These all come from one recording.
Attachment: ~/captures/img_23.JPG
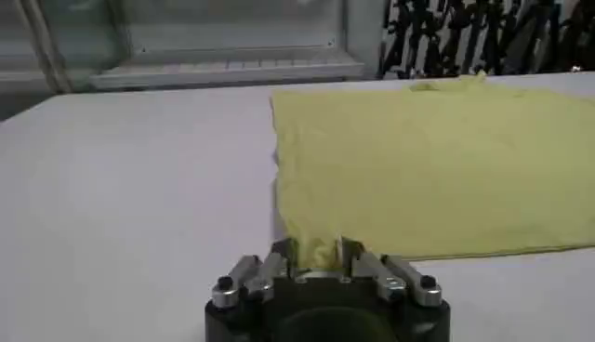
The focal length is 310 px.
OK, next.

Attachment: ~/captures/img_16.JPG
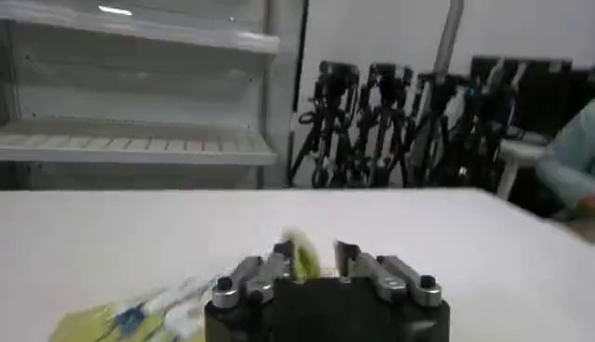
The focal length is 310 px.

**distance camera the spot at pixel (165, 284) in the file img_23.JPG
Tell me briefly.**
It's roughly 0.202 m from the lens.

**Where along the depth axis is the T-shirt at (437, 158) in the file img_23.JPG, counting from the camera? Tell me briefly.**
That's 0.345 m.

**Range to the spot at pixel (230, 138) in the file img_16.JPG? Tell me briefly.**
It's 1.205 m away.

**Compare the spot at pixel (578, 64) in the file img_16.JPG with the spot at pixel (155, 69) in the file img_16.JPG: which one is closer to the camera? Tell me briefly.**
That's the spot at pixel (155, 69) in the file img_16.JPG.

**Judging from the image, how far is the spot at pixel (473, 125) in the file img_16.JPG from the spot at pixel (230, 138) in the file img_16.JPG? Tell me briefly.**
About 1.065 m.

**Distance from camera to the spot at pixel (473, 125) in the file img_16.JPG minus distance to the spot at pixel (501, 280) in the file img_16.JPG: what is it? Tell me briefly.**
Roughly 0.953 m farther from the camera.

